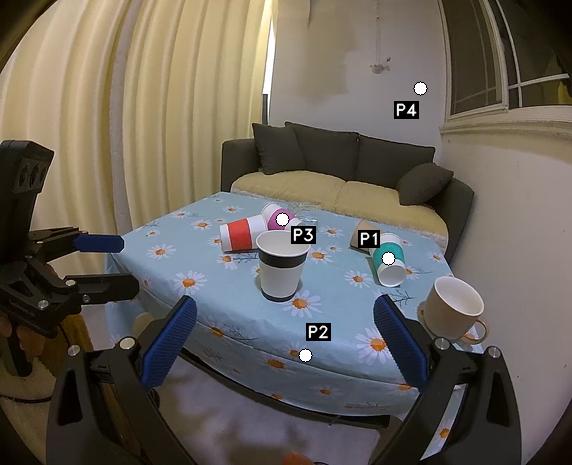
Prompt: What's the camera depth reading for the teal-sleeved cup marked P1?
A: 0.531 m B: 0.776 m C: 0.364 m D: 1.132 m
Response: C

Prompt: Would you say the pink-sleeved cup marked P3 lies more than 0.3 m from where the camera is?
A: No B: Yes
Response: B

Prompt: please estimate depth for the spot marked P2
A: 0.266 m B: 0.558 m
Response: A

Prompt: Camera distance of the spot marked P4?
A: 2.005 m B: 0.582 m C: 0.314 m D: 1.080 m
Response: D

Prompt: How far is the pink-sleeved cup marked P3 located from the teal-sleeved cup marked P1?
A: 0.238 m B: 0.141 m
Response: A

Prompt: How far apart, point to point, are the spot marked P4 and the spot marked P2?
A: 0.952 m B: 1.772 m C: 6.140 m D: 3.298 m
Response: B

